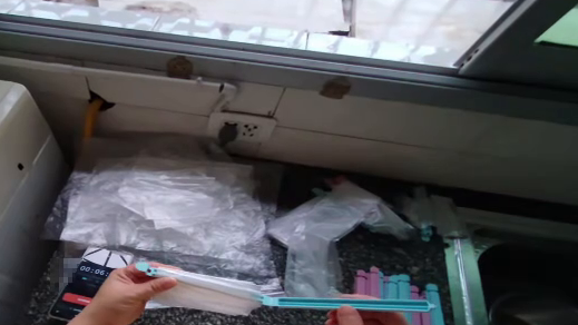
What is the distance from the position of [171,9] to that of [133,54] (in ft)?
1.601

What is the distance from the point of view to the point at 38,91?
2.116 ft

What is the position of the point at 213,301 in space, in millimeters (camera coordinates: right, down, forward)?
(-70, 193, 344)

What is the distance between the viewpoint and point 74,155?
65.9cm

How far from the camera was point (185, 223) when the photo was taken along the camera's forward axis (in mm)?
552

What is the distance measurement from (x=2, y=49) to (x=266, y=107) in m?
0.467

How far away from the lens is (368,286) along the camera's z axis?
58.9cm

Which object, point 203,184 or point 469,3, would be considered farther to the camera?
point 469,3

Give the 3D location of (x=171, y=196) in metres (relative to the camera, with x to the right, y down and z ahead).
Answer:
(-0.190, 0.066, 0.583)

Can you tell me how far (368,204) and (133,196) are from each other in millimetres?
415

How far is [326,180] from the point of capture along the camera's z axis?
77.6 cm

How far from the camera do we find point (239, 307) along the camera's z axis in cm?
35.2

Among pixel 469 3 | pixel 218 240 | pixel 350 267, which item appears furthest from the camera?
pixel 469 3

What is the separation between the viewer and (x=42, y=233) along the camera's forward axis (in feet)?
1.597

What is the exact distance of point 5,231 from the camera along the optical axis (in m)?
0.446

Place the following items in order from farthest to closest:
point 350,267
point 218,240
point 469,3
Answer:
point 469,3
point 350,267
point 218,240

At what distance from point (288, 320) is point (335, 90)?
475 mm

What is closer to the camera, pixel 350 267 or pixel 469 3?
pixel 350 267

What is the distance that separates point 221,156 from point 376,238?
0.355 meters

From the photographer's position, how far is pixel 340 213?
683 millimetres

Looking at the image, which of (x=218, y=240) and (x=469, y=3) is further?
(x=469, y=3)

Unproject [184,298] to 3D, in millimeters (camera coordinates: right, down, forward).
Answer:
(-102, 190, 339)

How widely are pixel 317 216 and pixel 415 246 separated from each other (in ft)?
0.637
